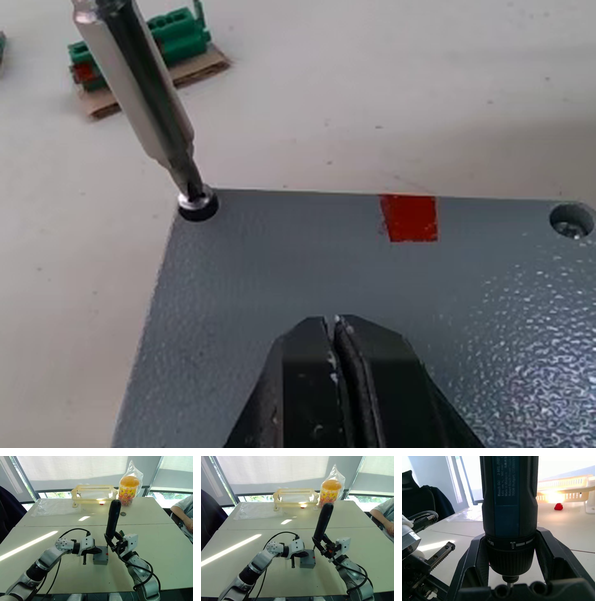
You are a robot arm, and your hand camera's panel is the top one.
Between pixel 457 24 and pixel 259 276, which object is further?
pixel 457 24

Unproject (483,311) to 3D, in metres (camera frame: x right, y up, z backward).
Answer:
(0.030, -0.014, -0.105)

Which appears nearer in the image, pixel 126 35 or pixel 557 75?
pixel 126 35

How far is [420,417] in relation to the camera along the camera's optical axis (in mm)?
72

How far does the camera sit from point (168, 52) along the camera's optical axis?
0.710 ft

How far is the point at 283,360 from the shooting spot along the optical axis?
0.277 ft

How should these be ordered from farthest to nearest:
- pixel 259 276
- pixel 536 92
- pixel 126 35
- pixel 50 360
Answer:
pixel 536 92 → pixel 50 360 → pixel 259 276 → pixel 126 35

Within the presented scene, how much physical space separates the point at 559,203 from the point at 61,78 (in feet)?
0.576

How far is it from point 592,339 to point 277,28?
0.553 feet

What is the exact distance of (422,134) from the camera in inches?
8.00

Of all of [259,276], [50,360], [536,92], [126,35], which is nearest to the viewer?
[126,35]

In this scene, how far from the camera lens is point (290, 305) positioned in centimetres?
10.6

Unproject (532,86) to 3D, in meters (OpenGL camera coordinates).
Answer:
(0.075, 0.043, -0.214)

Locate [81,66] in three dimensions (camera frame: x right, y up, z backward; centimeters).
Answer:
(-6.9, 5.0, -20.8)

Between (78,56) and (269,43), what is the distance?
65 millimetres

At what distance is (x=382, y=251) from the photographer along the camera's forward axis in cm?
11.2

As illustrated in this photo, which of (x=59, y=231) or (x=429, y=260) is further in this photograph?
(x=59, y=231)

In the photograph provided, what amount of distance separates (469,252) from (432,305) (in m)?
0.013

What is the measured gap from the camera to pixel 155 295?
0.108 meters

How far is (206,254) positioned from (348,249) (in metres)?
0.025

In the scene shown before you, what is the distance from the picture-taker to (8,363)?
159 mm

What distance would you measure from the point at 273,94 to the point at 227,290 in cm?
12.0

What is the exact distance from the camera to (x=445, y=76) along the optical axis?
0.218 metres
